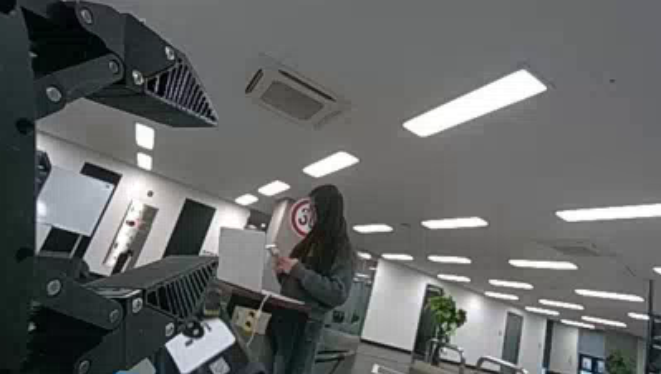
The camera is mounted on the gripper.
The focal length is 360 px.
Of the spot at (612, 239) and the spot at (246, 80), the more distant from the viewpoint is the spot at (612, 239).
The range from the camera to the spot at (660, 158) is 2.7 meters.
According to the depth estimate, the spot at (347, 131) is 3.8 meters from the camera.
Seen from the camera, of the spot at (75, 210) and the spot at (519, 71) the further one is the spot at (75, 210).
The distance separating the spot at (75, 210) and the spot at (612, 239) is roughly 8.0 meters.
